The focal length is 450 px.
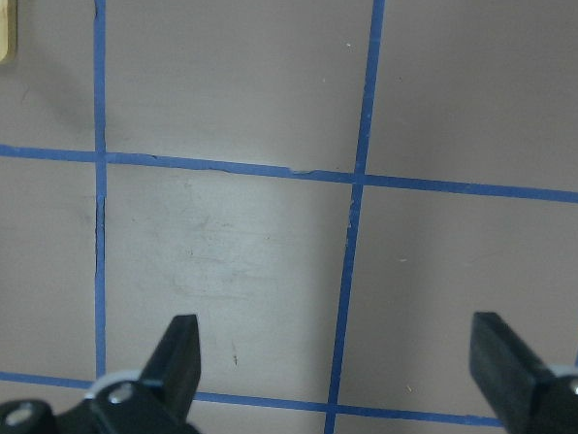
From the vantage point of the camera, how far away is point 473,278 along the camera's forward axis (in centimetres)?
42.7

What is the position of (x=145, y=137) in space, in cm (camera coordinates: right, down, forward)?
(-13.0, -7.2, 41.5)

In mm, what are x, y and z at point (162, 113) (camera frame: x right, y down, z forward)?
(-113, -93, 410)

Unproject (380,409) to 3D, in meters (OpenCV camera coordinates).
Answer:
(0.094, 0.196, 0.461)

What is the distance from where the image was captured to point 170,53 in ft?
1.306

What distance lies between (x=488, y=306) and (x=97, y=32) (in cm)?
43.6

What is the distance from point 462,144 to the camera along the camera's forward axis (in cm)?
40.1

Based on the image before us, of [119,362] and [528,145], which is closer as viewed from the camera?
[528,145]

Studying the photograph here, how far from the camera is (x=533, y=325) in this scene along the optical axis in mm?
433

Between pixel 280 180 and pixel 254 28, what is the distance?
0.133 metres

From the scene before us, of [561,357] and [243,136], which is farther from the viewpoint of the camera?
[561,357]

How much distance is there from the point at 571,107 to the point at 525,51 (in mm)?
65

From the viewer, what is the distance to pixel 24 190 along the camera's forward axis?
1.417ft

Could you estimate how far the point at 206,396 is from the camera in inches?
18.44

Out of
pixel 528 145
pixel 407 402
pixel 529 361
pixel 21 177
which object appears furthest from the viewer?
pixel 407 402

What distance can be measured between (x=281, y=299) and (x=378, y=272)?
0.097 meters

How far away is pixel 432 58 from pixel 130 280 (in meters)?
0.345

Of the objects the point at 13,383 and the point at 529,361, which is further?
the point at 13,383

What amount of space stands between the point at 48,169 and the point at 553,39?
1.521ft

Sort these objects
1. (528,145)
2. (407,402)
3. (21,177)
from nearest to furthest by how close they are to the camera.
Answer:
(528,145) < (21,177) < (407,402)

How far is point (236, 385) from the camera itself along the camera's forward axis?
46.4 centimetres

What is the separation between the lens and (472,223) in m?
0.415

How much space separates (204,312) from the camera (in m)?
0.449
